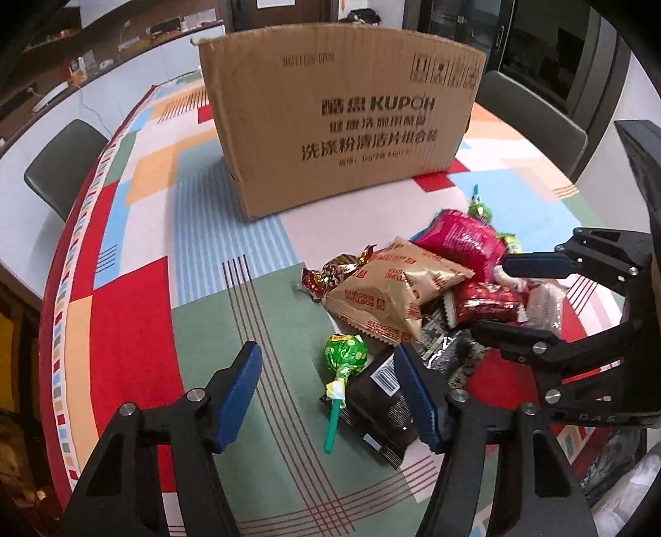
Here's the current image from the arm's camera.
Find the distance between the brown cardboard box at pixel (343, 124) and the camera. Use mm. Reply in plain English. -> The depth of the brown cardboard box at pixel (343, 124) is 155 mm.
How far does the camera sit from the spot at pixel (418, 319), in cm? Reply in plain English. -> From the lens, the spot at pixel (418, 319) is about 13.1 cm away.
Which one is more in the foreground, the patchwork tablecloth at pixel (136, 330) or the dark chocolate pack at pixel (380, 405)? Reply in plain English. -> Of the two, the patchwork tablecloth at pixel (136, 330) and the dark chocolate pack at pixel (380, 405), the one nearest the camera is the dark chocolate pack.
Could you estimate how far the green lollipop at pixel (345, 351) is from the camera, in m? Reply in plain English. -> Looking through the camera, the green lollipop at pixel (345, 351) is about 0.132 m away.
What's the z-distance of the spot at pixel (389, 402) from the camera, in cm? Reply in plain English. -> The camera is separated from the spot at pixel (389, 402) by 12.4 cm.
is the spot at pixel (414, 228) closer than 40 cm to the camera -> Yes.
